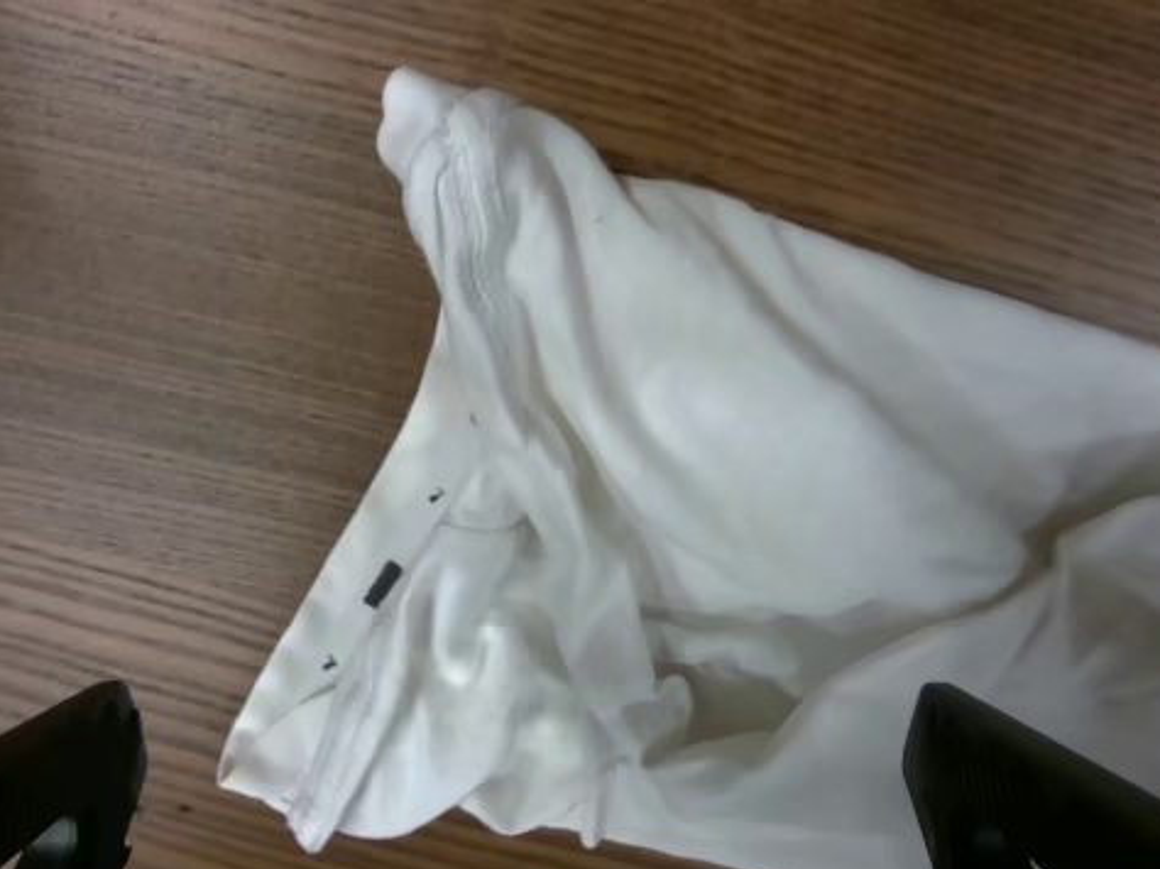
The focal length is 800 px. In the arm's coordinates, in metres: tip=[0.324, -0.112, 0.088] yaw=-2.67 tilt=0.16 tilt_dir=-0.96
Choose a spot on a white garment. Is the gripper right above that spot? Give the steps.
White garment: at (786, 485)
Going straight down, the gripper lands at: (534, 499)
Offset right in the picture ~ 0.054 m
Offset up in the picture ~ 0.003 m
Picture right, in the arm's axes = (cos(yaw), sin(yaw)) = (cos(-2.67), sin(-2.67)) = (-0.891, -0.454)
Picture up, in the arm's axes = (-sin(yaw), cos(yaw)) = (0.454, -0.891)
Move = offset right * picture right + offset up * picture up = 0.054 * (-0.891, -0.454) + 0.003 * (0.454, -0.891) = (-0.047, -0.027) m
Goal = tip + move = (0.324, -0.112) + (-0.047, -0.027) = (0.277, -0.139) m
Length of the move = sqrt((-0.047)**2 + (-0.027)**2) = 0.054 m
Lined up (within 0.02 m)? 0.054 >= 0.02, so no
